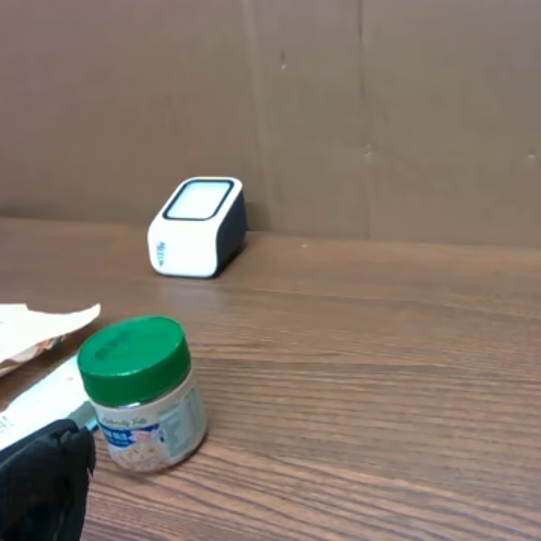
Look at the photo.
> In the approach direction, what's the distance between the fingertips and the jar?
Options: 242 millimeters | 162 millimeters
162 millimeters
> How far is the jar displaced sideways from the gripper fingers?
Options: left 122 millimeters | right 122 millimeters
left 122 millimeters
